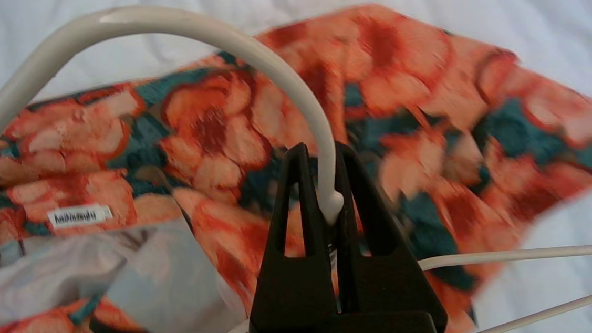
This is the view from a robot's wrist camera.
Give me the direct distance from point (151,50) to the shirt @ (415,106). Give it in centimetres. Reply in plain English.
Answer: In the real scene, point (151,50) and the shirt @ (415,106) are separated by 23.7 cm, point to point.
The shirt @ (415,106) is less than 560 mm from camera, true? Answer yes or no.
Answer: Yes.
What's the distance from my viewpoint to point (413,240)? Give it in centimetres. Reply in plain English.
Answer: Point (413,240) appears at a camera distance of 26.0 cm.
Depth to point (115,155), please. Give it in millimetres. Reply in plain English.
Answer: From the lens, point (115,155) is about 270 mm away.
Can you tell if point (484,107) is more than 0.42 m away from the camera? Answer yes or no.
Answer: No.
